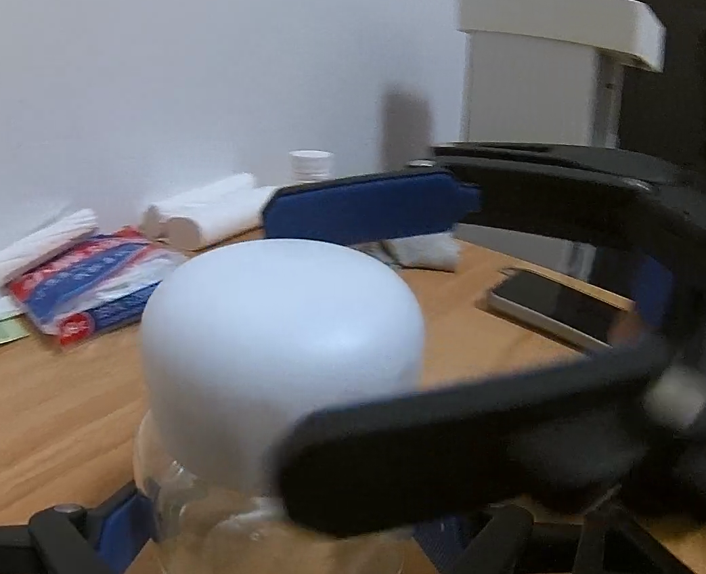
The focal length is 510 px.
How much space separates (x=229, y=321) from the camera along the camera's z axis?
0.304 feet

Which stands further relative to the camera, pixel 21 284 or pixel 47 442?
pixel 21 284

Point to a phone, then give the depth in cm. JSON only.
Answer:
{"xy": [554, 306], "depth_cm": 36.9}

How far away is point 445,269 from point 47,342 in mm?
318

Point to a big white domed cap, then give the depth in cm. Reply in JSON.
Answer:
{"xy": [283, 327], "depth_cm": 9.1}

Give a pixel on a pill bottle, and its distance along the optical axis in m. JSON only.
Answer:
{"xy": [310, 164], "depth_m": 0.512}

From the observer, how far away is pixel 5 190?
37.7cm

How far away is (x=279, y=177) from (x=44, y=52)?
30.0 centimetres

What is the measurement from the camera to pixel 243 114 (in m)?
0.530

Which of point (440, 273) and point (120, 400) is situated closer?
point (120, 400)

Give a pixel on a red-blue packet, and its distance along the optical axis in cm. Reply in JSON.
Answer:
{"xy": [93, 293], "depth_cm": 33.1}

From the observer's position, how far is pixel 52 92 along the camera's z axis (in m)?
0.379

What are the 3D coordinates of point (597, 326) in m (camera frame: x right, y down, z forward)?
(0.179, 0.023, 0.349)

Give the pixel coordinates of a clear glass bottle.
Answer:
(276,557)

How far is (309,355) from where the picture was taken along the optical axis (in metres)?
0.089

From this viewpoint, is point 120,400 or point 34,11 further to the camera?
point 34,11

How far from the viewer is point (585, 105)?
448 mm

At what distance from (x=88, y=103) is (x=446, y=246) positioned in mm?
342

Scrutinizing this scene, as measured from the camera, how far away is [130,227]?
0.474 meters

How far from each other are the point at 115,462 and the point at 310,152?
38.3 cm

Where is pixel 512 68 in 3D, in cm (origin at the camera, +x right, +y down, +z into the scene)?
(17.2, -23.3, 49.8)

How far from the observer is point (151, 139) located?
1.527 feet
